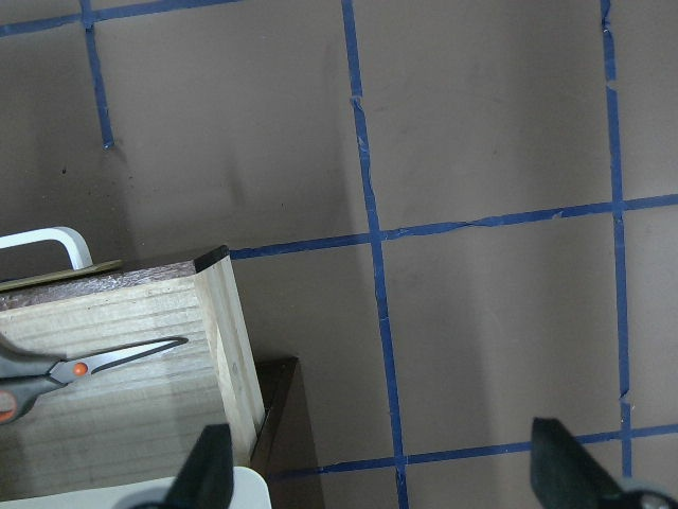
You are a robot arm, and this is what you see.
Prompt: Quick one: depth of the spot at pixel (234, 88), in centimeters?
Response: 46.6 cm

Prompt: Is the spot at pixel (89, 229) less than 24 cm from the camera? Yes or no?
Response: no

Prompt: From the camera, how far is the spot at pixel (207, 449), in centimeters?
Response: 12.9 cm

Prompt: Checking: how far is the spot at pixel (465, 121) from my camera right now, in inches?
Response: 18.5 in

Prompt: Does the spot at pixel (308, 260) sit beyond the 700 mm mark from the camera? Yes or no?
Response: no

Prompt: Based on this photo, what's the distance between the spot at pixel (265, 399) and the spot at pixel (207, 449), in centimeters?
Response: 29.0 cm

